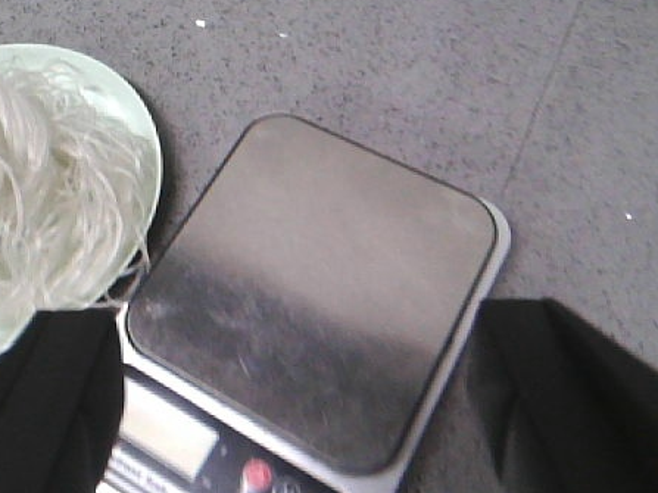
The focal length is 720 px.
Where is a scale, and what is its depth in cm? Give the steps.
Location: (295, 331)
Edges: (144, 285), (429, 417)
Apparent size = √((429 - 144)² + (417 - 285)²) = 314 px
Physical size ≈ 14.2 cm
Depth = focal length · physical size / apparent size = 720 · 14.2 / 314 = 32.6 cm
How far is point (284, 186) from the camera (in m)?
0.36
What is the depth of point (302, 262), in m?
0.34
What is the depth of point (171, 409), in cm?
32.9
